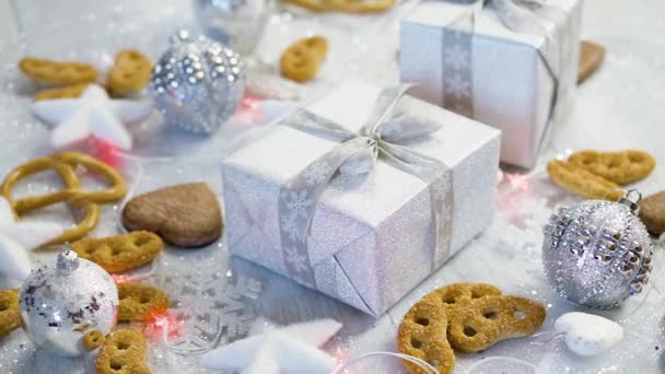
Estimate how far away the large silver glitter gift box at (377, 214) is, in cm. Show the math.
Edges: (223, 200), (494, 200)
True span ≈ 14.7 cm
Apparent span = 494 − 223 = 271 px
Focal length ≈ 1600 px
Distance = focal length × true span ÷ apparent span = 1600 × 14.7 ÷ 271 = 86.8 cm
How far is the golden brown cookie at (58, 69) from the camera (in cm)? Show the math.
Edges: (19, 67), (98, 76)
True span ≈ 5.3 cm
Apparent span = √((98 − 19)² + (76 − 67)²) = 80 px
Distance = focal length × true span ÷ apparent span = 1600 × 5.3 ÷ 80 = 106.0 cm
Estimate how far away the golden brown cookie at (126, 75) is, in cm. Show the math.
Edges: (107, 72), (151, 72)
True span ≈ 3.0 cm
Apparent span = 151 − 107 = 44 px
Distance = focal length × true span ÷ apparent span = 1600 × 3.0 ÷ 44 = 109.1 cm
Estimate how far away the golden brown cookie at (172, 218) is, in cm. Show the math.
Edges: (122, 221), (221, 212)
True span ≈ 5.8 cm
Apparent span = √((221 − 122)² + (221 − 212)²) = 99 px
Distance = focal length × true span ÷ apparent span = 1600 × 5.8 ÷ 99 = 93.7 cm
